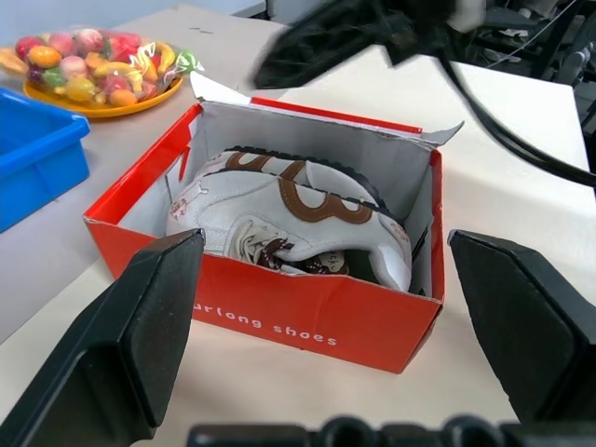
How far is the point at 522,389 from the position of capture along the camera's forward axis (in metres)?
0.072

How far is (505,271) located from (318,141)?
0.752 feet

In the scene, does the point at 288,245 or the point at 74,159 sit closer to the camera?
the point at 288,245

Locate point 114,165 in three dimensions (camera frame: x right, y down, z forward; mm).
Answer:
(-183, -59, 368)

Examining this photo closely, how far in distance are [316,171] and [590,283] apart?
0.243 meters

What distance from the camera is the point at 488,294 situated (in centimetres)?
8.5

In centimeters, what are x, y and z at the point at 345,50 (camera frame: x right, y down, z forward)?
(2.3, -8.0, 16.9)

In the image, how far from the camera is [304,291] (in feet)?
0.629

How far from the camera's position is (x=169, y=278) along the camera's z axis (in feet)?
0.253

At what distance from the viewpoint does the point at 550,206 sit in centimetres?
36.0

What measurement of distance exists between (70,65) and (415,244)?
17.35 inches

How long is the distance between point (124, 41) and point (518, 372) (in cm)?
52.2

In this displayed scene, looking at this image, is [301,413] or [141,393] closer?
[141,393]

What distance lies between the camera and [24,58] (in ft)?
1.428

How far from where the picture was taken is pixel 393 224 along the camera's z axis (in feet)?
0.728

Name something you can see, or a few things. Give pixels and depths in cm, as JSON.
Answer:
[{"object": "open red-orange cardboard shoebox", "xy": [278, 312], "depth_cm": 21.3}]

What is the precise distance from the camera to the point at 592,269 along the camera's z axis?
304 mm

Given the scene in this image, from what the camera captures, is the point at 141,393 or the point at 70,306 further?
the point at 70,306
